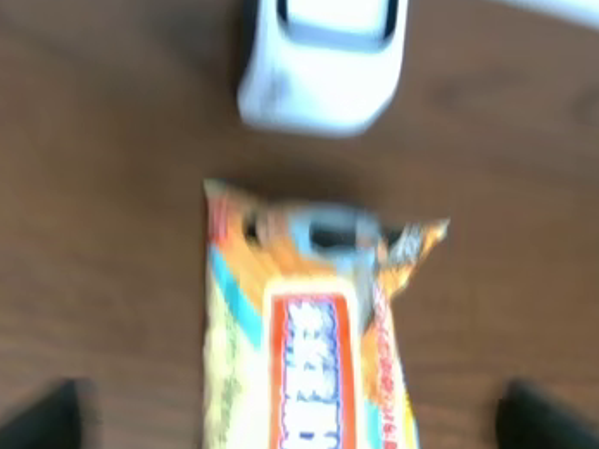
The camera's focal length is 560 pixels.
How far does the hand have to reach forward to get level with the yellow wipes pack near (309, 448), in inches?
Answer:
4.9 in along the approach axis.
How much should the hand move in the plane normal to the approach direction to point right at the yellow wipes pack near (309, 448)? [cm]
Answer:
Move the gripper 1.3 cm right and 15.0 cm down.
